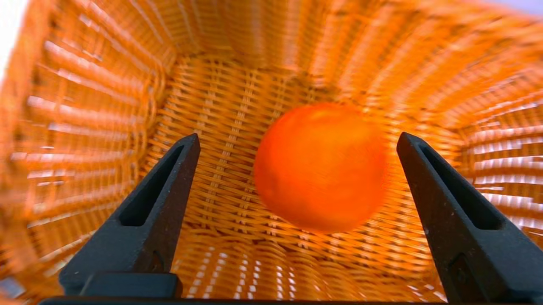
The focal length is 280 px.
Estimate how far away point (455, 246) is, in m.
0.08
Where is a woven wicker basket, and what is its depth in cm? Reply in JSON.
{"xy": [138, 72], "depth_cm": 17.6}
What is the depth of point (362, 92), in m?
0.20
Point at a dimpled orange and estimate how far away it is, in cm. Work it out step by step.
Pixel: (321, 160)
Endpoints: (254, 163), (385, 171)
Size in pixels = √((385 - 254)² + (171 - 163)²) = 131 px
Actual size ≈ 6.9 cm
Distance from the camera = focal length × actual size / size in pixels = 280 × 6.9 / 131 = 14.7 cm
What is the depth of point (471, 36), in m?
0.14
